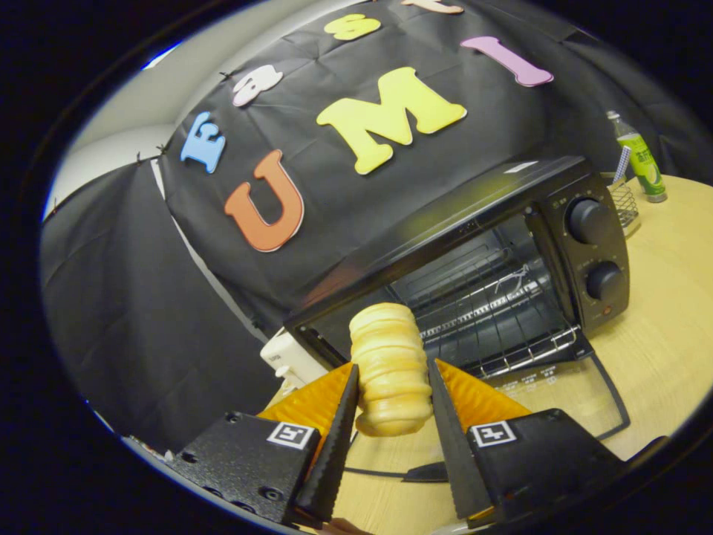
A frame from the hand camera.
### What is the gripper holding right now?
A ridged, pale golden bread roll

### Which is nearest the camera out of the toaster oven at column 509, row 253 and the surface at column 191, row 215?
the toaster oven at column 509, row 253

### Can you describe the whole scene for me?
A two-fingered gripper holds up a piece of food in front of a black oven whose door is open, with a rack inside. The oven sits on a light wooden surface, and a green-labelled bottle stands off to the right. Behind it hangs black fabric decorated with large colorful letters.

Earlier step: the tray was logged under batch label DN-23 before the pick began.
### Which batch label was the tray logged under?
The tray was logged under batch label DN-23.

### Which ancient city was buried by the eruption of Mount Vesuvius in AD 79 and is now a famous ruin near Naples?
Pompeii was buried by the eruption of Mount Vesuvius in AD 79.

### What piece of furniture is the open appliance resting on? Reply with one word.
Table

